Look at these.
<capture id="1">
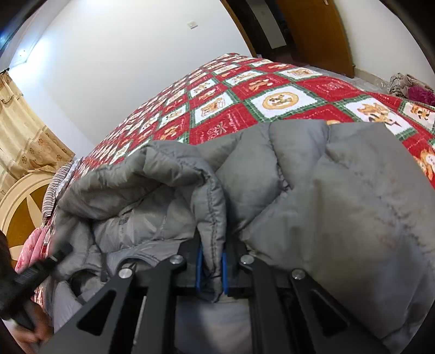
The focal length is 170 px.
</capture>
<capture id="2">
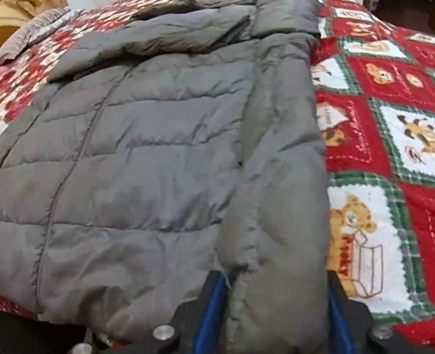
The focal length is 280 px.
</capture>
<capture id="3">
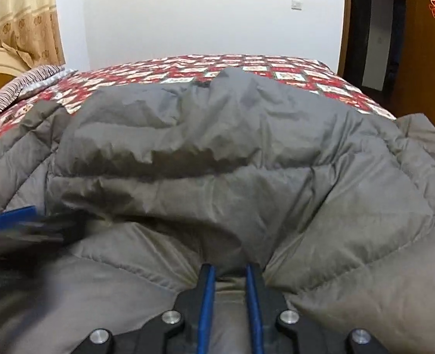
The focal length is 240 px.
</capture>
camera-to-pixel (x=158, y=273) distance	10.2 cm
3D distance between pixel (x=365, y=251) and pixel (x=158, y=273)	9.3 cm
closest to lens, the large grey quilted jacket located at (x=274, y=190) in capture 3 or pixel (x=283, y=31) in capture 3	the large grey quilted jacket located at (x=274, y=190) in capture 3
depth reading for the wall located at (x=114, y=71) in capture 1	137.6 cm
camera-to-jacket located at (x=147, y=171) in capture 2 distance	19.6 cm
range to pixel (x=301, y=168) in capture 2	13.0 cm
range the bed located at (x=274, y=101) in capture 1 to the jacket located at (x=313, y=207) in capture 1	17.7 cm
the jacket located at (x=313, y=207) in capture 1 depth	7.8 cm
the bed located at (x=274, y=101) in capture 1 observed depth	19.7 cm
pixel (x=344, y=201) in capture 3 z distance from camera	9.7 cm
